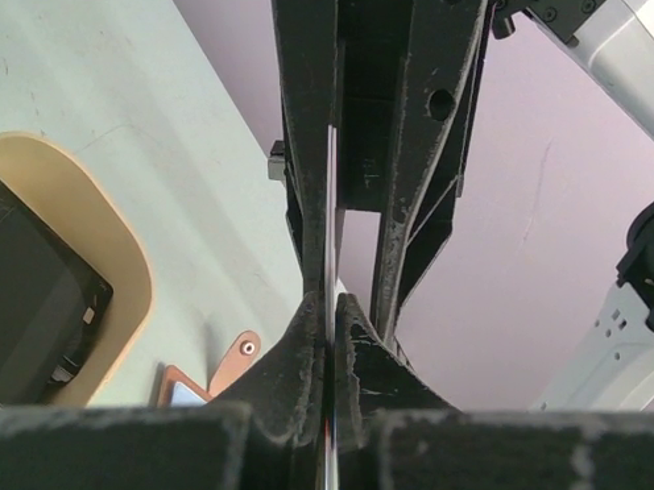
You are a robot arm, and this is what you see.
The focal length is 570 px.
Looking at this photo, would you say the spot at (63, 233) is nearer to the camera than the spot at (214, 386)? Reply YES or NO.
Answer:
YES
Of the spot at (615, 224) and the spot at (16, 239), which sits deeper in the scene?
Answer:
the spot at (615, 224)
I'm wondering how far the spot at (608, 187) is from the spot at (16, 239).
Answer:
68.3 cm
what is distance of the spot at (96, 63) to the camera
Answer:
41.7 cm
How far away from the viewer does the spot at (571, 82) sit?
Answer:
67.1 cm
What depth would a depth sensor at the camera report for the spot at (608, 187)?
Answer:
71.3 cm
What is the true 3D distance from the spot at (571, 82) to the spot at (96, 63)?
Answer:
53.3 cm
